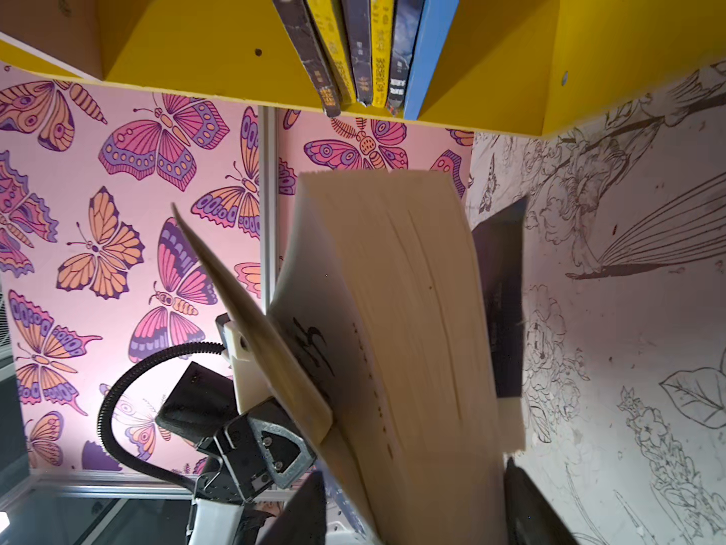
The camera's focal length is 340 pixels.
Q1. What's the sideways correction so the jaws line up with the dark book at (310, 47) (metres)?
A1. 0.054 metres to the left

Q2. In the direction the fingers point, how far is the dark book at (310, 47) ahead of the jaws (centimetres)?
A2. ~16.0 centimetres

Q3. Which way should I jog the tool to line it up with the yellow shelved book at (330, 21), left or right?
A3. left

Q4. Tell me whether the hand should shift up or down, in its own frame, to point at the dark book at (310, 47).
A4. up

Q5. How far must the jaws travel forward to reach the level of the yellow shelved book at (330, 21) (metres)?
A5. ~0.140 metres

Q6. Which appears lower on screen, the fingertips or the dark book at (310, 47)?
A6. the fingertips

